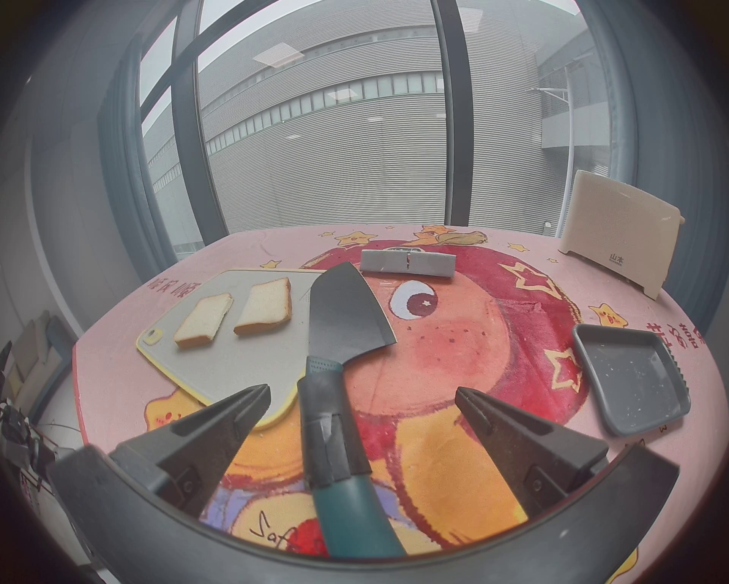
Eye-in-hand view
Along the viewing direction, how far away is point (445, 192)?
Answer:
About 27.2 inches.
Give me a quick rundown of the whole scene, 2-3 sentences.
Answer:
A table with a colorful cartoon cover holds a cutting board with two slices of bread, a cleaver with a dark blade and green handle, a cream toaster and a grey tray. A small light-colored item sits near the back edge of the table. Behind it are large windows facing a grey building, with curtains on both sides.
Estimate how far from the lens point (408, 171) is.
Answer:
About 27.2 inches.
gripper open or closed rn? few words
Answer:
Open, jaws apart
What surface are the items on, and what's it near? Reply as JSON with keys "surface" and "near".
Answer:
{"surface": "table with a pink cartoon-print cover", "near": "large windows"}
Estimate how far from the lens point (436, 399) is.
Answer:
About 4.5 inches.
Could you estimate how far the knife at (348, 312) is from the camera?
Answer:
About 7.0 inches.
